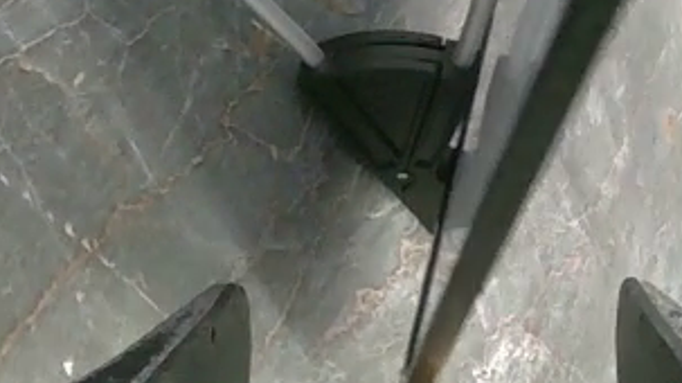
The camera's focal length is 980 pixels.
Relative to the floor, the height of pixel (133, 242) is 0 mm.
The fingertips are 69 mm off the floor.
